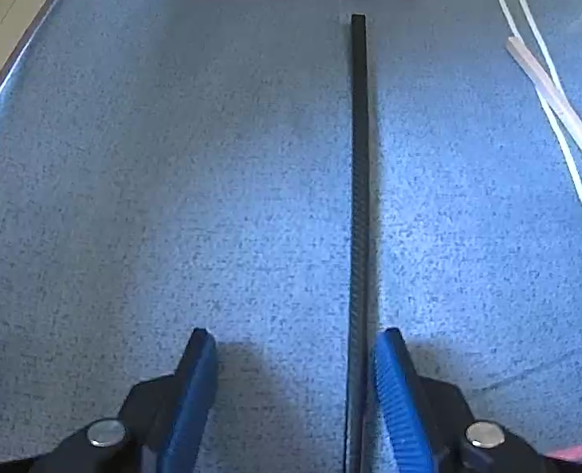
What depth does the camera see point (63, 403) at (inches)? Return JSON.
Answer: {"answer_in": 4.4}
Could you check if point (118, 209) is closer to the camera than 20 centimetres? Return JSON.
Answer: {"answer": true}
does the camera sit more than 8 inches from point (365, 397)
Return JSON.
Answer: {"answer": false}
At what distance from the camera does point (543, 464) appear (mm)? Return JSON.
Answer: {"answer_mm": 67}
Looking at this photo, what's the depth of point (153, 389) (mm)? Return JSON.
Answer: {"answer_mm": 94}
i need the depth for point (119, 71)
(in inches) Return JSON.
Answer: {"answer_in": 7.2}
